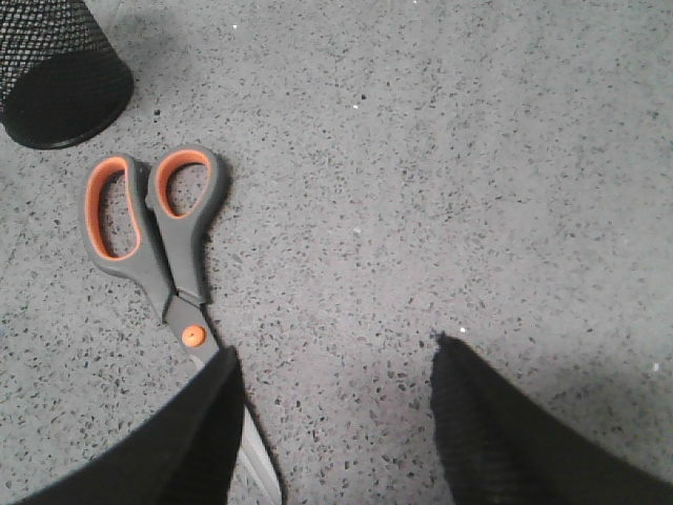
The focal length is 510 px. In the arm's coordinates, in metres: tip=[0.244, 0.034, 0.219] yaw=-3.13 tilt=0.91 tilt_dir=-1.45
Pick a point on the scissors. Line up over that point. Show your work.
Scissors: pixel (159, 237)
Where the gripper would land: (383, 455)
Offset right in the image ~ -0.106 m
Offset up in the image ~ 0.108 m
Image right, in the arm's axes = (cos(yaw), sin(yaw)) = (cos(-3.13), sin(-3.13)) = (-1.000, -0.012)
Image up, in the arm's axes = (-sin(yaw), cos(yaw)) = (0.012, -1.000)
Move = offset right * image right + offset up * image up = -0.106 * (-1.000, -0.012) + 0.108 * (0.012, -1.000) = (0.107, -0.107) m
Target = tip + move = (0.244, 0.034) + (0.107, -0.107) = (0.351, -0.073) m
Distance to move = sqrt(0.107**2 + (-0.107)**2) = 0.151 m
Lined up to begin with (within 0.02 m)? 0.151 >= 0.02, so no
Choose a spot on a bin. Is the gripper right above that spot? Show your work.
Bin: pixel (58, 74)
Where the gripper would land: (383, 455)
Offset right in the image ~ -0.162 m
Offset up in the image ~ 0.200 m
Image right, in the arm's axes = (cos(yaw), sin(yaw)) = (cos(-3.13), sin(-3.13)) = (-1.000, -0.012)
Image up, in the arm's axes = (-sin(yaw), cos(yaw)) = (0.012, -1.000)
Move = offset right * image right + offset up * image up = -0.162 * (-1.000, -0.012) + 0.200 * (0.012, -1.000) = (0.164, -0.198) m
Target = tip + move = (0.244, 0.034) + (0.164, -0.198) = (0.408, -0.164) m
Distance to move = sqrt(0.164**2 + (-0.198)**2) = 0.257 m
Lined up (within 0.02 m)? 0.257 >= 0.02, so no
